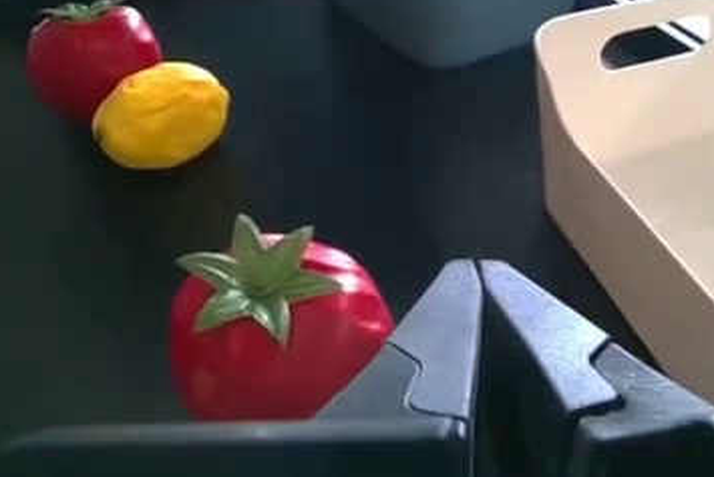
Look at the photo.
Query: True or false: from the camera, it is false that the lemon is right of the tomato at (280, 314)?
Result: True.
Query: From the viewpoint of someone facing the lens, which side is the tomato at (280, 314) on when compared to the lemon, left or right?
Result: Left.
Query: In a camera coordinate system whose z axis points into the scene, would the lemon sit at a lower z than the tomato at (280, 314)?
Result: No.
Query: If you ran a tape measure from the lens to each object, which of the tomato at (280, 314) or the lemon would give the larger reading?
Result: The lemon.
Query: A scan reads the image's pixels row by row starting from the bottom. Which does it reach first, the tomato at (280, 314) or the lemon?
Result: The tomato.
